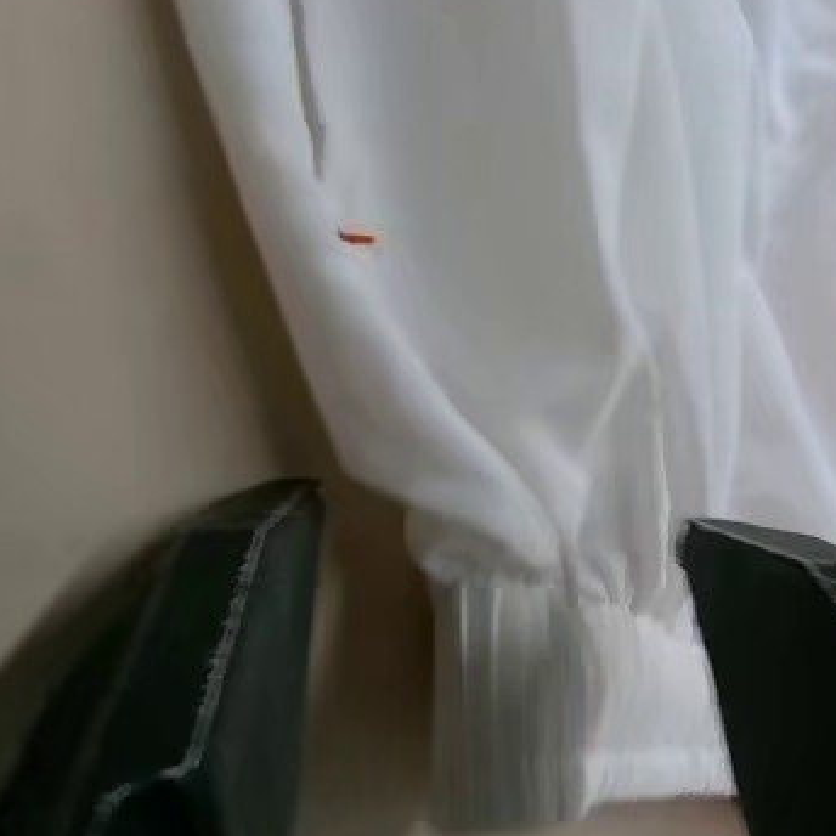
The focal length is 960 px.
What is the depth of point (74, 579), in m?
0.08
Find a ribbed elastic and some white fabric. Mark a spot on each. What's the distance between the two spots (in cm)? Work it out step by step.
Ribbed elastic: at (574, 703), depth ≈ 10.7 cm
White fabric: at (606, 81), depth ≈ 11.7 cm
Difference across the image ≈ 7.4 cm
Depth difference = 11.7 − 10.7 = 1.0 cm
Straight-line distance = √(difference across the image² + depth difference²) = √(7.4² + 1.0²) = 7.5 cm
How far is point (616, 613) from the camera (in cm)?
11.3
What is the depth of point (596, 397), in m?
0.11
